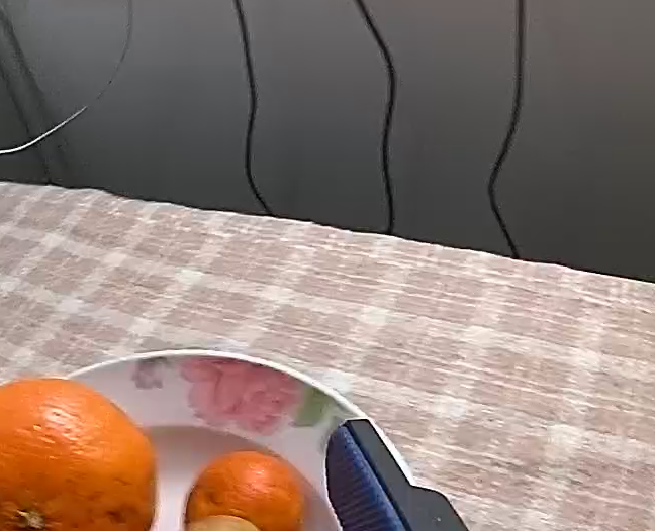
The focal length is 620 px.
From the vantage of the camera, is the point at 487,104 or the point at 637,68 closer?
the point at 637,68

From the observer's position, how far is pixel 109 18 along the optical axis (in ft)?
1.493

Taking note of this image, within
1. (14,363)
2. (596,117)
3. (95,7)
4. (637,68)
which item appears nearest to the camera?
(14,363)

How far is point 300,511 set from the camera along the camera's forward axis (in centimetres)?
17.8

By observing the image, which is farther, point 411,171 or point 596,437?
point 411,171

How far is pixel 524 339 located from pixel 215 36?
1.005ft

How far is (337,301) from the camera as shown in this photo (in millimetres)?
286

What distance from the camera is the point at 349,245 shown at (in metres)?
0.314

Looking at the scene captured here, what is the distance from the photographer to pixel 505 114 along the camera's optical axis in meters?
0.379

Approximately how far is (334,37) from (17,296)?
257mm

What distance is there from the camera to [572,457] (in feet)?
0.695

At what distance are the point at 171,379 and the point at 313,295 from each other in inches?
3.54

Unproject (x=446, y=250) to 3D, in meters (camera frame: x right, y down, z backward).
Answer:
(0.059, -0.007, -0.304)

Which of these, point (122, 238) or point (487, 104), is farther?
point (487, 104)

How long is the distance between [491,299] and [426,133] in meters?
0.171

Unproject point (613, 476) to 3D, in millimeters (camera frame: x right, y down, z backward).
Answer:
(110, 74, -203)

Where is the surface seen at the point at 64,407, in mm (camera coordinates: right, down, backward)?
(-77, 43, -169)

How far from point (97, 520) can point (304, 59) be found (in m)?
0.336

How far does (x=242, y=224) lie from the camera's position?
0.335 metres

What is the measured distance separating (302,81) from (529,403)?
0.281 m

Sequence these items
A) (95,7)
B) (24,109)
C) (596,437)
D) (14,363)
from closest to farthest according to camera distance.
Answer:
1. (596,437)
2. (14,363)
3. (95,7)
4. (24,109)

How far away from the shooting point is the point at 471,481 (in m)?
0.211

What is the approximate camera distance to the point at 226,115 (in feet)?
1.553
